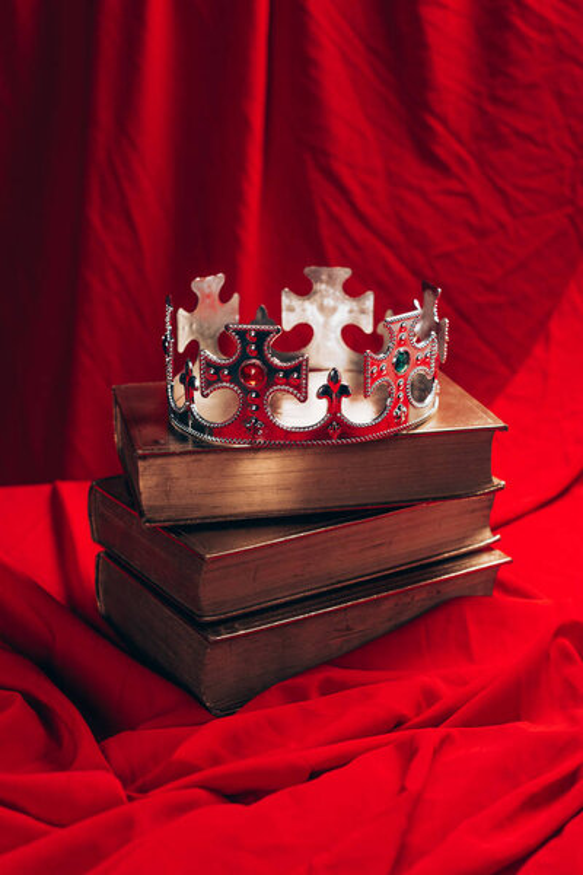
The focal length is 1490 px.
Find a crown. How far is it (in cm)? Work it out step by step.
Position in the image: (306, 372)
Endpoints: (166, 372), (443, 360)
Size in pixels = sqrt((443 - 166)^2 + (372 - 360)^2) = 277 px
True size: about 18.8 cm
Distance = focal length * true size / size in pixels = 1490 * 18.8 / 277 = 101.1 cm
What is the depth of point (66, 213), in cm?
133.3
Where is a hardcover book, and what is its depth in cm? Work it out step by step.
Position in the image: (277, 629)
Endpoints: (131, 643), (490, 591)
Size in pixels = sqrt((490 - 131)^2 + (643 - 591)^2) = 363 px
True size: about 23.9 cm
Distance = focal length * true size / size in pixels = 1490 * 23.9 / 363 = 98.1 cm
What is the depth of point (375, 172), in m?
1.332
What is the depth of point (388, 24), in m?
1.299
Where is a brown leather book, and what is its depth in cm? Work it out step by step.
Position in the image: (282, 547)
Endpoints: (101, 544), (494, 538)
Size in pixels = sqrt((494 - 101)^2 + (544 - 538)^2) = 393 px
True size: about 25.7 cm
Distance = focal length * true size / size in pixels = 1490 * 25.7 / 393 = 97.4 cm
